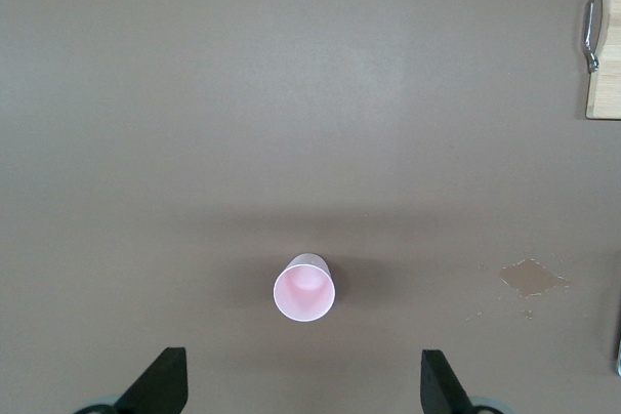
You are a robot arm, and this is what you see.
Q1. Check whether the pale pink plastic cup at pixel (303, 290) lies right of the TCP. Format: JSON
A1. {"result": false}

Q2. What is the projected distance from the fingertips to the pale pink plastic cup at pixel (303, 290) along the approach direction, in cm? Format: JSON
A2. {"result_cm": 39.8}

